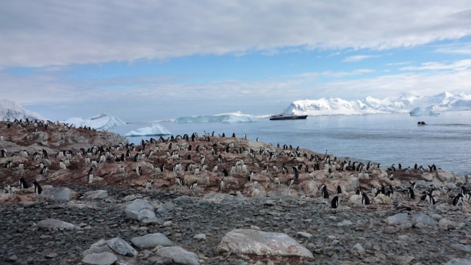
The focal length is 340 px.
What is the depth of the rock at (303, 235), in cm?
708.8
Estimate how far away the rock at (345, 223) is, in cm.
814.1
